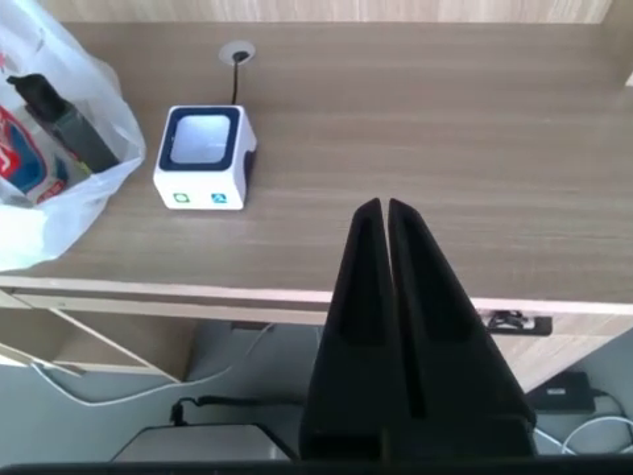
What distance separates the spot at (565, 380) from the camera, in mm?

1040

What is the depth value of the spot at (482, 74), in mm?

610

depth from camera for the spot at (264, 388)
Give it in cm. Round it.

110

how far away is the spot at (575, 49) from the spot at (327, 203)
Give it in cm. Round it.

46

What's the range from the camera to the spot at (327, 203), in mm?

520

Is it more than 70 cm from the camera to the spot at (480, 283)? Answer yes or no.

No

